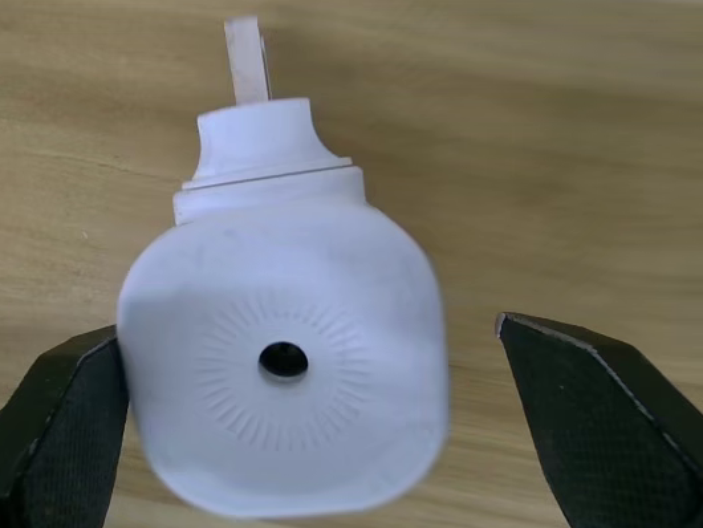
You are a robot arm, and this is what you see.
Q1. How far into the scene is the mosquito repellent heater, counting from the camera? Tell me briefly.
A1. The mosquito repellent heater sits about 9.0 centimetres away.

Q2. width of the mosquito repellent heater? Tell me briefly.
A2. Around 5.1 centimetres across.

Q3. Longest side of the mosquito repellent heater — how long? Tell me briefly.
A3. It comes to about 9.0 centimetres.

